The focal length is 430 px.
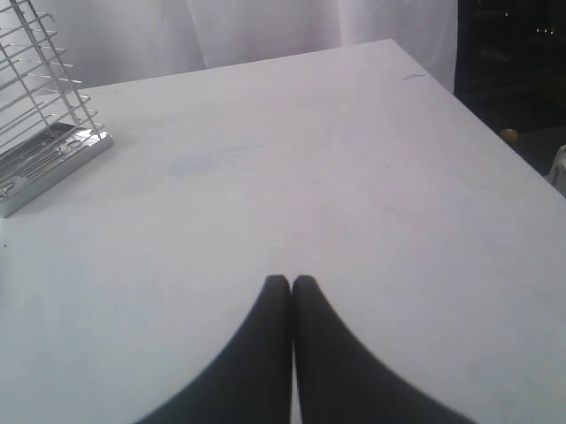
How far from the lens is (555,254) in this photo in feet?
1.04

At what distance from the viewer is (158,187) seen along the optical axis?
0.44 metres

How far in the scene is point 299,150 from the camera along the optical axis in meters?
0.47

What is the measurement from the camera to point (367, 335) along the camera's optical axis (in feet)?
0.91

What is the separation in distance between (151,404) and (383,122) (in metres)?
0.37

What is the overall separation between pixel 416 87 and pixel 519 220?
0.891 ft

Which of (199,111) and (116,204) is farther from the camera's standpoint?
(199,111)

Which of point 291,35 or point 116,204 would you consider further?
point 291,35

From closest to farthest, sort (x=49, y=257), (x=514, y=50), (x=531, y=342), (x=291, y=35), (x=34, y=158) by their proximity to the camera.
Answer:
(x=531, y=342), (x=49, y=257), (x=34, y=158), (x=291, y=35), (x=514, y=50)

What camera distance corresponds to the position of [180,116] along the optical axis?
571 millimetres

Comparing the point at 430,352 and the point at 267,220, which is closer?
the point at 430,352

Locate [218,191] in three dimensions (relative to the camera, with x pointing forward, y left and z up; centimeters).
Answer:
(42.5, 6.2, 0.1)

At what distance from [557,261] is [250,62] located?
22.44 inches

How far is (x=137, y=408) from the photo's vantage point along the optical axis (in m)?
0.26

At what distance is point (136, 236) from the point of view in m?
0.38

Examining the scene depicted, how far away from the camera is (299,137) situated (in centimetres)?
49.4

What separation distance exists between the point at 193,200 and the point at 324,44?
17.61 inches

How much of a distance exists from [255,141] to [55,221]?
0.715 feet

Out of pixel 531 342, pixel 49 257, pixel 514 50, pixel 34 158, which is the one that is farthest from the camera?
pixel 514 50

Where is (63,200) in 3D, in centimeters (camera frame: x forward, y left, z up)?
(44.2, 22.0, -0.8)

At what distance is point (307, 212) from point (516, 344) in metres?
0.18

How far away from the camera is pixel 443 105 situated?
0.52 meters

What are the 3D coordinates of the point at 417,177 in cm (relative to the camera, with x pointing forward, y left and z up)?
(40.9, -12.7, 1.4)
